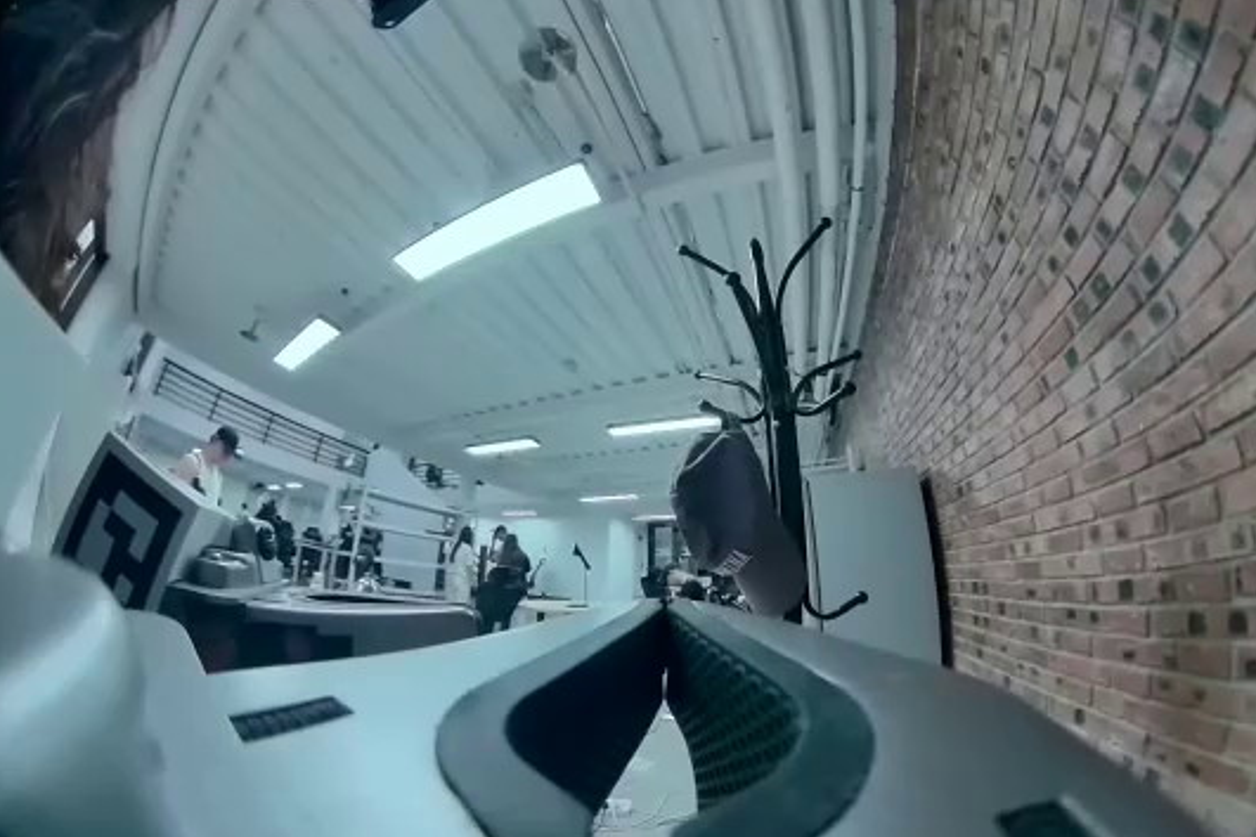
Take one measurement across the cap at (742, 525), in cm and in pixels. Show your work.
Real size ≈ 12.1 cm
Endpoints: (692, 548), (774, 512)
Apparent size = √((774 − 692)² + (548 − 512)²) = 90 px
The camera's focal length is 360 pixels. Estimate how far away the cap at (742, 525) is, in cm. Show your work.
Distance = focal length × real size / apparent size = 360 × 12.1 / 90 = 48.4 cm
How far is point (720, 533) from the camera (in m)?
0.459
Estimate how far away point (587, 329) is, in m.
2.808
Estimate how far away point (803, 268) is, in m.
1.820
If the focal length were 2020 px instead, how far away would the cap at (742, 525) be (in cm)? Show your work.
Distance = focal length × real size / apparent size = 2020 × 12.1 / 90 = 271.6 cm
